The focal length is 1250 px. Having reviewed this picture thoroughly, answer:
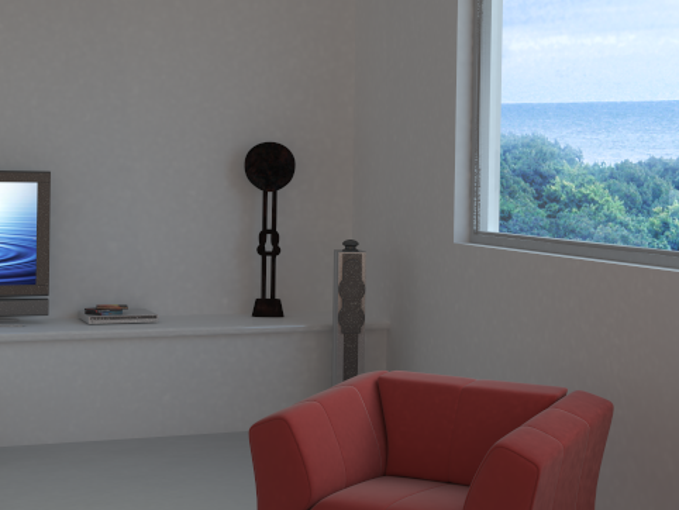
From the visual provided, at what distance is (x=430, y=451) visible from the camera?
5.09 metres

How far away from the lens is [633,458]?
5584mm

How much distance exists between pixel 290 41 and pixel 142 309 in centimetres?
202

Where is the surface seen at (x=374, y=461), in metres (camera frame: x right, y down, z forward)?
(0.14, 0.83, 5.10)

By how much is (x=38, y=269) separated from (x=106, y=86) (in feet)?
4.07

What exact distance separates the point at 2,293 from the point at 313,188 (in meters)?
2.18

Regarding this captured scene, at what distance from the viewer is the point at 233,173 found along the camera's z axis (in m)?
8.17

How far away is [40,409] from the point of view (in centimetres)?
721

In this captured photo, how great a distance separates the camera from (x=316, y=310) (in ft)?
27.8

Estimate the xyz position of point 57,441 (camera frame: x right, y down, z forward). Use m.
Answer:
(-1.63, 1.08, 7.26)

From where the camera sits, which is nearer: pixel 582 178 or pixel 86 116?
pixel 582 178

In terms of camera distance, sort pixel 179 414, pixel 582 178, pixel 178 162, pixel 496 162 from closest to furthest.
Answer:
pixel 582 178 < pixel 496 162 < pixel 179 414 < pixel 178 162

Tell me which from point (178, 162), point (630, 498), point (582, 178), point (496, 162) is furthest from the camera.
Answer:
point (178, 162)

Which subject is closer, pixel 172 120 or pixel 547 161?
pixel 547 161

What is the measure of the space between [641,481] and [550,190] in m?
1.60

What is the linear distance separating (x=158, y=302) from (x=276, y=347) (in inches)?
34.5

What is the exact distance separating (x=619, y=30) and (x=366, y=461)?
7.74ft

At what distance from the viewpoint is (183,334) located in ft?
24.5

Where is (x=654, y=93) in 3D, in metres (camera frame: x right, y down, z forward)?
(1.41, -0.72, 5.59)

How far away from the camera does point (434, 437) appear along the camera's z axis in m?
5.09

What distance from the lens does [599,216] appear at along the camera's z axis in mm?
6014

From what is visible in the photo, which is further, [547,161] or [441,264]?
[441,264]

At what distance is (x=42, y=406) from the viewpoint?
722 cm
